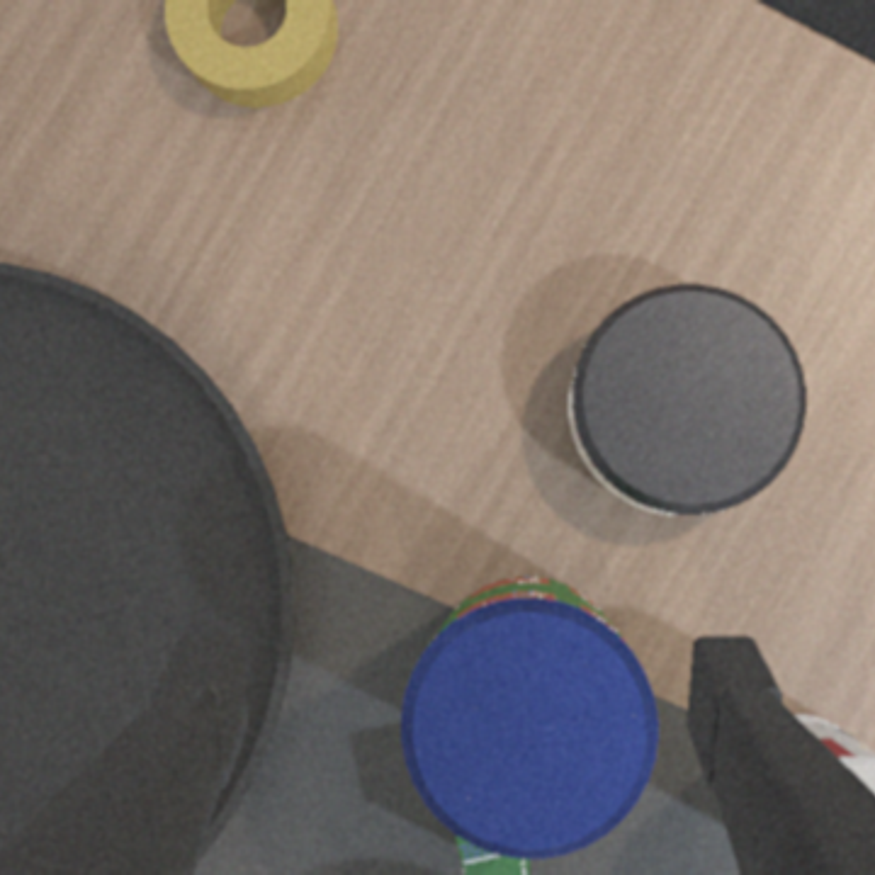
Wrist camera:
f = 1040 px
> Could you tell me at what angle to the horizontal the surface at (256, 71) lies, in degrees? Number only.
0
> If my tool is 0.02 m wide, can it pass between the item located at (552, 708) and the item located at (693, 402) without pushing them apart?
yes
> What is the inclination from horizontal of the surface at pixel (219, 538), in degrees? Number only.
12
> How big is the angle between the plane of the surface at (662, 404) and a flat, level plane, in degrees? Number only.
0
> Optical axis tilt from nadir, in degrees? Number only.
6
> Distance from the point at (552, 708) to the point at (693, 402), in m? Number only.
0.13
